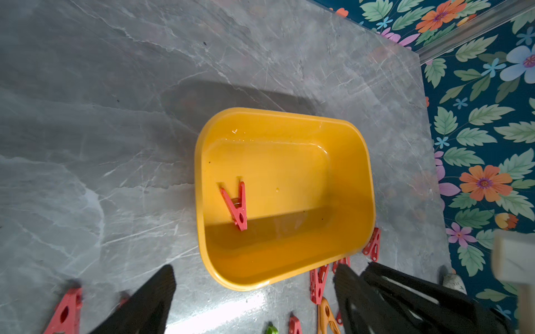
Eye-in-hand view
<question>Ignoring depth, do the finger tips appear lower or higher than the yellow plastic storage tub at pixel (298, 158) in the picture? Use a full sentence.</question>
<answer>The finger tips are lower in the picture.</answer>
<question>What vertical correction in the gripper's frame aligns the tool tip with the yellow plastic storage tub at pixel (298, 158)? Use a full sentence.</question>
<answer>The gripper's vertical error to the yellow plastic storage tub at pixel (298, 158), expressed in its own frame, is 29mm down.</answer>
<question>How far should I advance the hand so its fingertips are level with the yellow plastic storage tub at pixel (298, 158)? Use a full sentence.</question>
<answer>The approach depth from the fingertips to the yellow plastic storage tub is about 200mm.</answer>
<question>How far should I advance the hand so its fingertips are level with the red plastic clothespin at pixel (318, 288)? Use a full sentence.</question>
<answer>The approach depth from the fingertips to the red plastic clothespin at pixel (318, 288) is about 104mm.</answer>
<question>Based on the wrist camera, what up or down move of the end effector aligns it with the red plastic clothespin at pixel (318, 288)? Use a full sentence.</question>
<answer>The up/down move of the end effector in its own frame that lines it up with the red plastic clothespin at pixel (318, 288) is 179mm down.</answer>
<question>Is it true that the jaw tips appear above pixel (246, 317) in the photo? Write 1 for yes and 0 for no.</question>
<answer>1.</answer>
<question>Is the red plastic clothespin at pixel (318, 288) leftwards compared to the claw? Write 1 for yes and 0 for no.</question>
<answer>0</answer>
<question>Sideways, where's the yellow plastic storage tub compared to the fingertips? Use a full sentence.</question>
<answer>The arm's lateral step to align the jaws with the yellow plastic storage tub is 60mm to the right.</answer>
